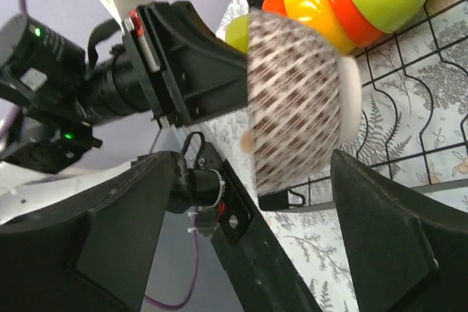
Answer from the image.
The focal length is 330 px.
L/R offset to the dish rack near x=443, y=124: Right: 18.2 cm
